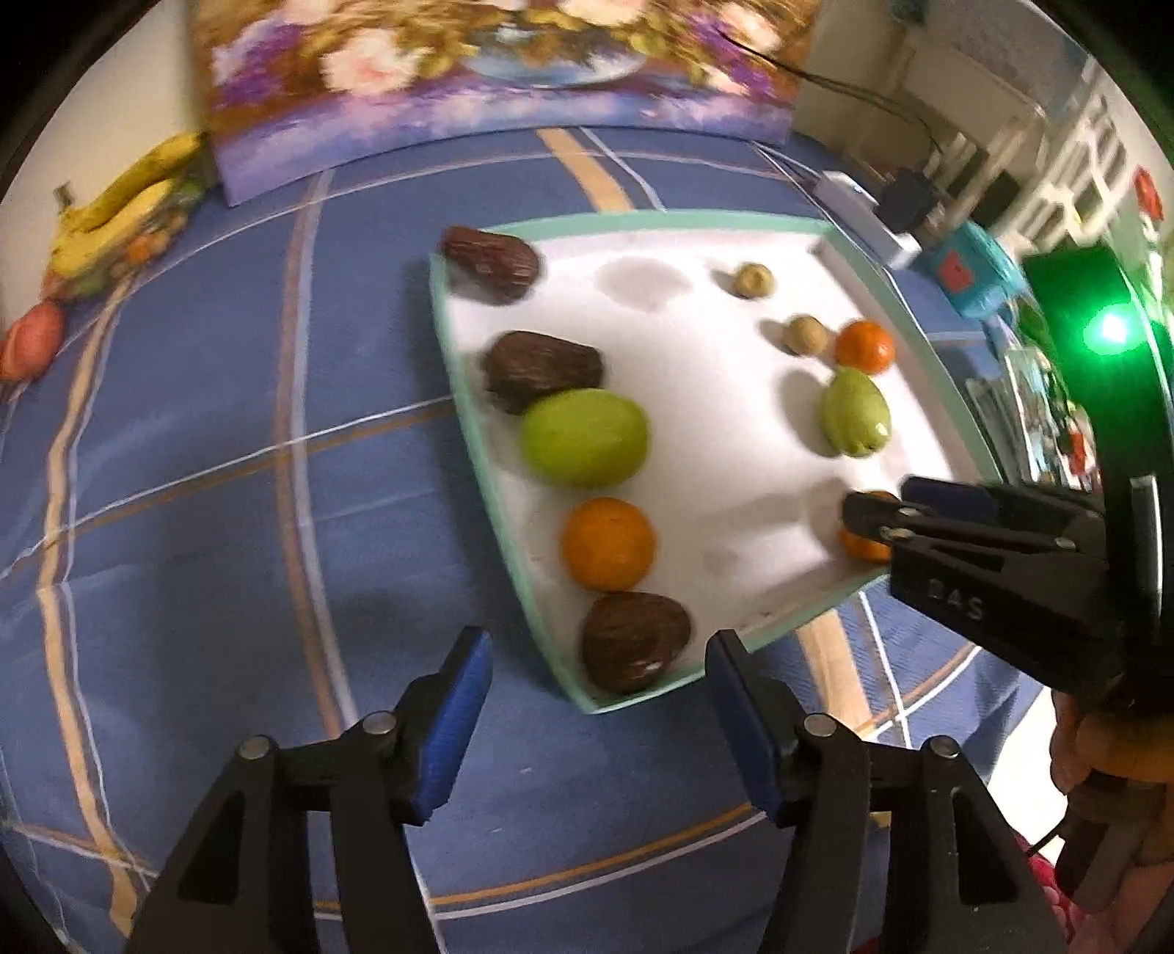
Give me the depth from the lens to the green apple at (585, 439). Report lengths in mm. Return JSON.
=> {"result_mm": 159}
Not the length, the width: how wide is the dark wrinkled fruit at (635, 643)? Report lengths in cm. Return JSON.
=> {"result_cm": 3.4}
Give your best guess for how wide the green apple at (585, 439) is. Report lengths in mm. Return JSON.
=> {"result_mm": 49}
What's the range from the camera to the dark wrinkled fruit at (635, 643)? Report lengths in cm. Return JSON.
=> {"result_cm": 14.5}
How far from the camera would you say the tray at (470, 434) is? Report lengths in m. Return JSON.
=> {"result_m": 0.161}
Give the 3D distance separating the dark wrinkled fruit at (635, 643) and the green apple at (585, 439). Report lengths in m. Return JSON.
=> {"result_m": 0.073}
